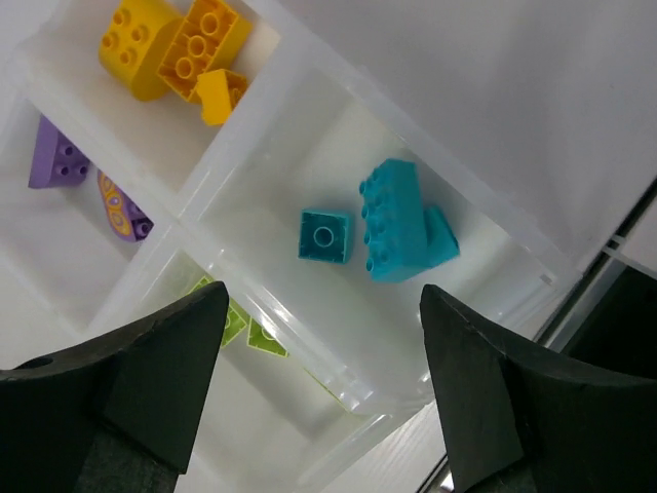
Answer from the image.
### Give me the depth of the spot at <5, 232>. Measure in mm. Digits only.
272

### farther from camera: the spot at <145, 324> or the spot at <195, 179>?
spot at <195, 179>

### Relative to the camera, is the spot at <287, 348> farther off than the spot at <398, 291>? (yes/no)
no

